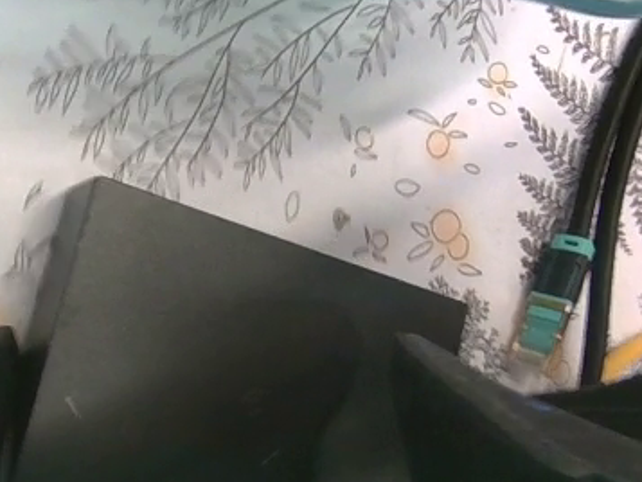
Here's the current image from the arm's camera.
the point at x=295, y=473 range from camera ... 0.151 m.
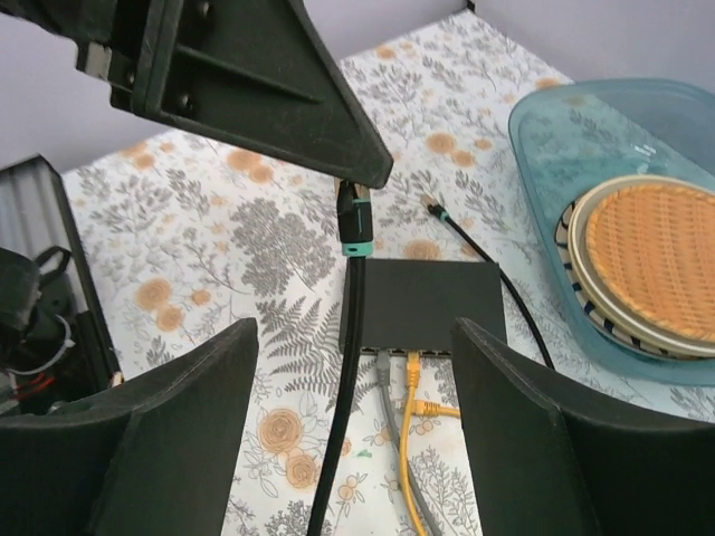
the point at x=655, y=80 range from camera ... 0.503 m.
